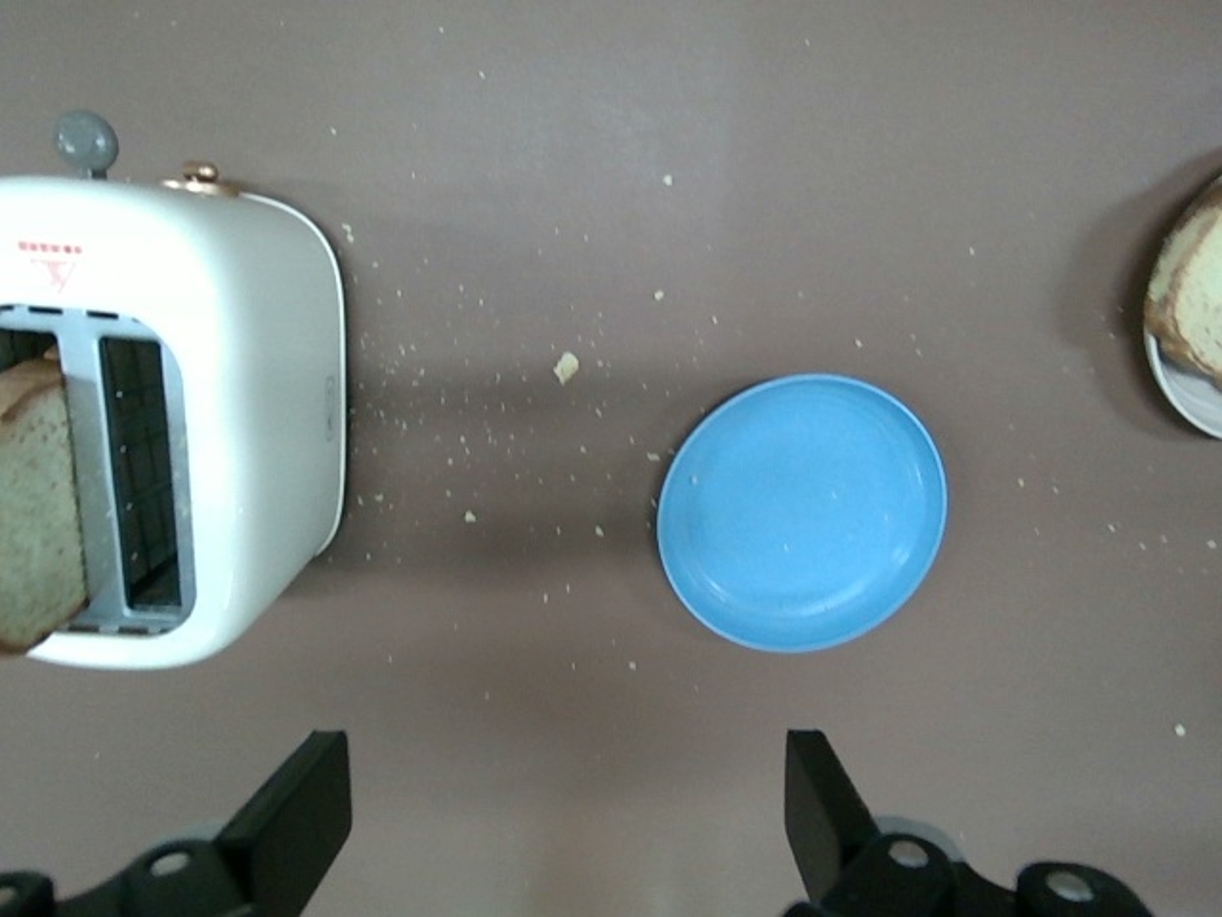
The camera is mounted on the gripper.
the blue plate physical width (m) = 0.197
depth at the slice at (41, 514) (m) = 0.301
the toaster compared to the blue plate, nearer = toaster
